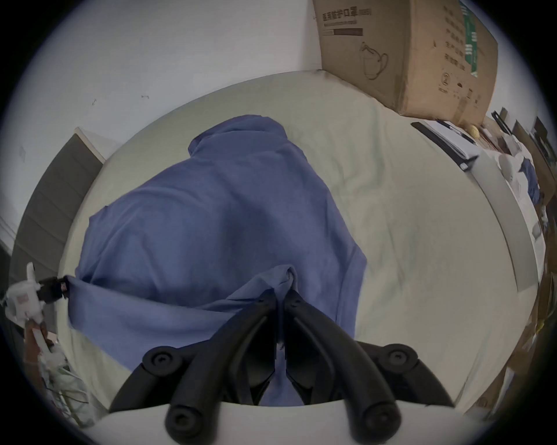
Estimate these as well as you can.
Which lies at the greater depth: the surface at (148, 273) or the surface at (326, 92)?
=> The surface at (326, 92).
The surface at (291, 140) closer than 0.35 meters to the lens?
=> Yes.
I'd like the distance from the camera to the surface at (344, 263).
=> ~0.143 meters.
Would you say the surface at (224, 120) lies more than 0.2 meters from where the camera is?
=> Yes.
